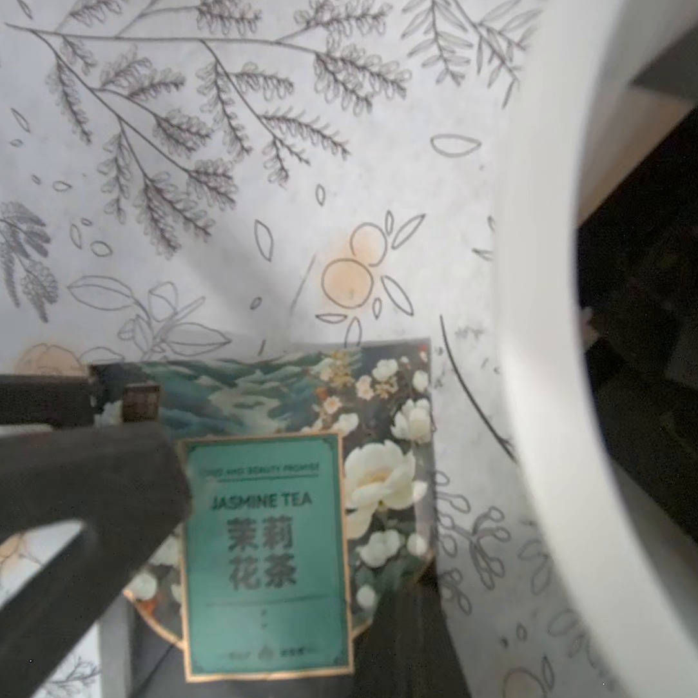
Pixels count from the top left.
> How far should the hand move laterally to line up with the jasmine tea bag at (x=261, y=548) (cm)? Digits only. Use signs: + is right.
-3.3
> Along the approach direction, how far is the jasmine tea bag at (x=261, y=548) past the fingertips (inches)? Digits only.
0.3
